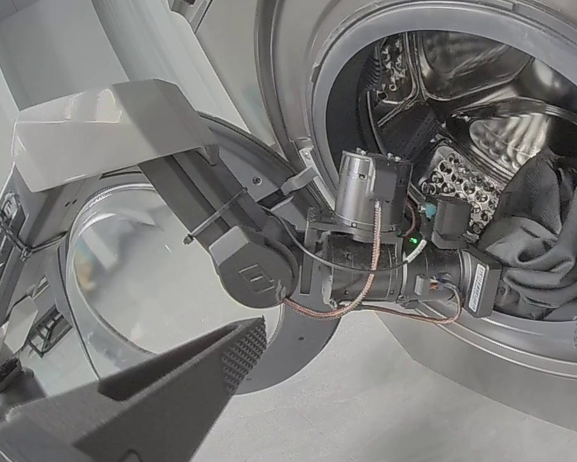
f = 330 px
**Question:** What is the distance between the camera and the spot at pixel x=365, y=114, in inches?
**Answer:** 13.2 in

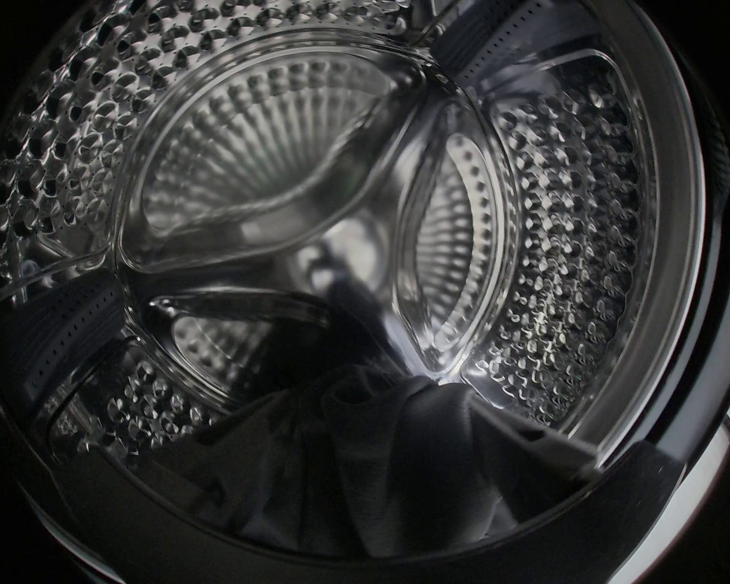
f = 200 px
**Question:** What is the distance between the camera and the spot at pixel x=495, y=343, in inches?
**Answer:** 10.2 in

